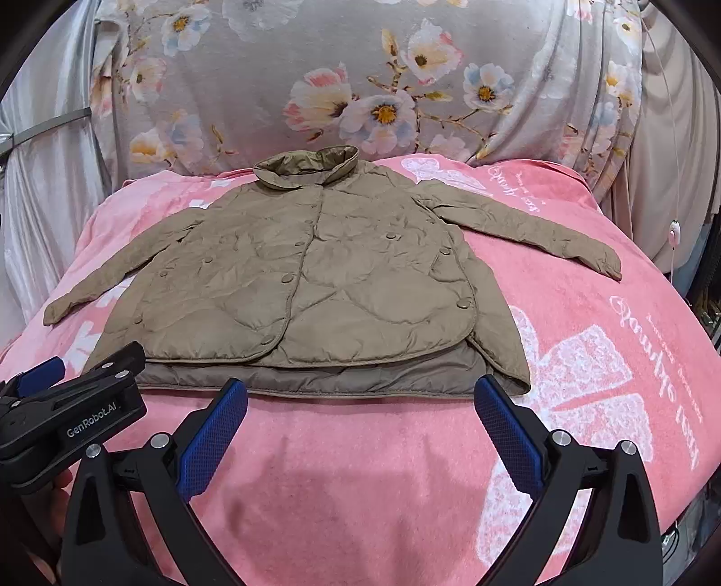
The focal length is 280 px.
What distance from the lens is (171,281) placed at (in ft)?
1.079

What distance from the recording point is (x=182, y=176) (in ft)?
2.296

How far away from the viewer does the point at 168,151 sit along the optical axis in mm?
631

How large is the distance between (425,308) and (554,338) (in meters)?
0.158

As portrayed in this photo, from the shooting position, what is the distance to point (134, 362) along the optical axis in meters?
0.121

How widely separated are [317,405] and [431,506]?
0.398 ft

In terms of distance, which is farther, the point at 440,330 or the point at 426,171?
the point at 426,171

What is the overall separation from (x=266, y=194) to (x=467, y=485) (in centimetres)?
61.2

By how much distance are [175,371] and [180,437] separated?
0.185 m

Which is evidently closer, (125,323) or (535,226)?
(125,323)

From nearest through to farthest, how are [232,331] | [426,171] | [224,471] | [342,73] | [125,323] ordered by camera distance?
[224,471]
[232,331]
[125,323]
[342,73]
[426,171]

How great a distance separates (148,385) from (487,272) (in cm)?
39.0

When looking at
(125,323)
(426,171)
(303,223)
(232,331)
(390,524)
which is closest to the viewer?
(390,524)

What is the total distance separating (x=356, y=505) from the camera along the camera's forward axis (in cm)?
15.5

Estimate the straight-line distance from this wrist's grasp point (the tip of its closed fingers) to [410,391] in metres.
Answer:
0.096

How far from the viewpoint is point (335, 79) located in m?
0.523

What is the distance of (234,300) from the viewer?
270 millimetres

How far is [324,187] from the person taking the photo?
562 millimetres

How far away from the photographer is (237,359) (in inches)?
8.47

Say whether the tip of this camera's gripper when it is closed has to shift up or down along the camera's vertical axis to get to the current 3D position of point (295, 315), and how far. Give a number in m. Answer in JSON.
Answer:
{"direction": "up", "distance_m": 0.024}

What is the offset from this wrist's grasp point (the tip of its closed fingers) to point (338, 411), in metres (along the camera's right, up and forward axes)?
(-0.020, -0.051, 0.084)

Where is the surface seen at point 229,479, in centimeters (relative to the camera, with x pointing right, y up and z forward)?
(-10.2, -13.5, 16.4)

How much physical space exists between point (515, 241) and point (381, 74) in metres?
0.530

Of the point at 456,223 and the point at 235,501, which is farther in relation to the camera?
the point at 456,223

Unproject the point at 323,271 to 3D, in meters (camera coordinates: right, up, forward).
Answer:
(-0.043, 0.035, 0.304)

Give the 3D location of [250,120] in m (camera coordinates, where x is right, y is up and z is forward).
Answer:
(-0.302, 0.492, 0.592)

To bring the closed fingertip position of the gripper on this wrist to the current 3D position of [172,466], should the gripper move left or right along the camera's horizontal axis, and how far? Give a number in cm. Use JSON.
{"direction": "left", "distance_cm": 5.5}
